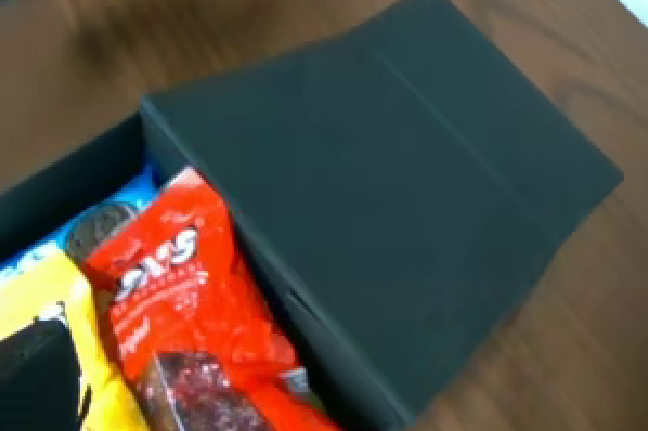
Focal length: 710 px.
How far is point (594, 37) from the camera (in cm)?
54.4
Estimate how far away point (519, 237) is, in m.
0.431
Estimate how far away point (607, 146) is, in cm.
50.0
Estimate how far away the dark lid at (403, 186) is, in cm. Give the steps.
Actual size ≈ 19.6 cm
Edge pixels: (277, 60), (520, 302)
Size in pixels = sqrt((520 - 277)^2 + (302 - 60)^2) = 343 px
Depth = focal length * actual size / size in pixels = 710 * 19.6 / 343 = 40.6 cm
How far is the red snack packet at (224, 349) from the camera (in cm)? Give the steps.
Actual size ≈ 6.5 cm
Edge pixels: (138, 398), (272, 323)
Size in pixels = sqrt((272 - 138)^2 + (398 - 323)^2) = 154 px
Depth = focal length * actual size / size in pixels = 710 * 6.5 / 154 = 30.0 cm
